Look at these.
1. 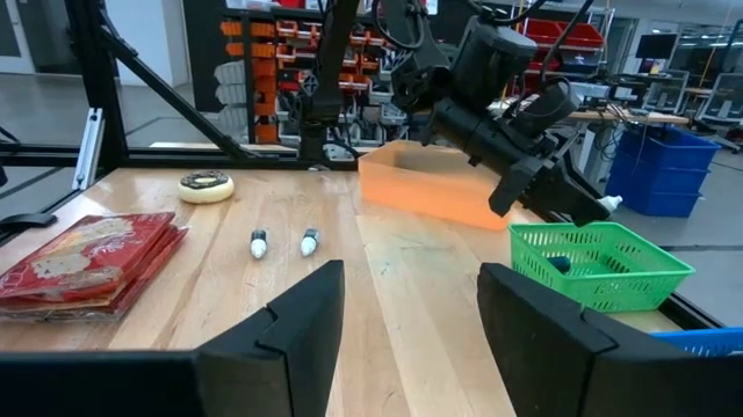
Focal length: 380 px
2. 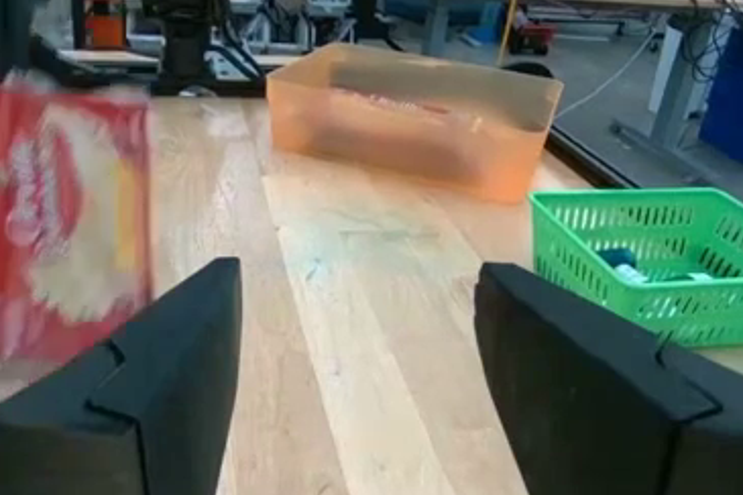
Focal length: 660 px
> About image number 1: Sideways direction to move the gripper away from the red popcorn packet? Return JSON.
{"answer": "right"}
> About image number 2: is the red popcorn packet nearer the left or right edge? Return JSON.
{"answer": "left"}
